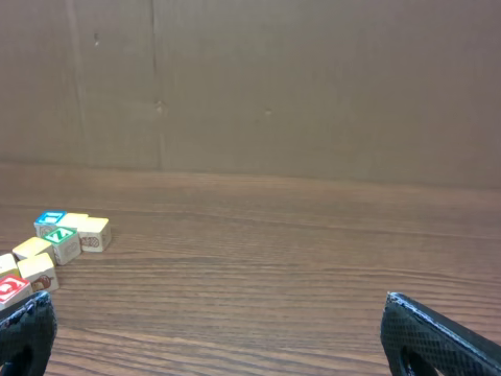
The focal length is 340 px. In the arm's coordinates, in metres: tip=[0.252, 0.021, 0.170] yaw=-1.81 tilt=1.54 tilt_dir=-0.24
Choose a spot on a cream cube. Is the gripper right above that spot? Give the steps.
Cream cube: pixel (37, 266)
Where the gripper would land: below the image
Offset right in the image ~ -0.184 m
Offset up in the image ~ 0.202 m
Image right, in the arm's axes = (cos(yaw), sin(yaw)) = (cos(-1.81), sin(-1.81)) = (-0.237, -0.972)
Image up, in the arm's axes = (-sin(yaw), cos(yaw)) = (0.972, -0.237)
Move = offset right * image right + offset up * image up = -0.184 * (-0.237, -0.972) + 0.202 * (0.972, -0.237) = (0.240, 0.131) m
Target = tip + move = (0.252, 0.021) + (0.240, 0.131) = (0.492, 0.152) m
Length of the move = sqrt(0.240**2 + 0.131**2) = 0.273 m
Lined up (within 0.02 m)? 0.273 >= 0.02, so no
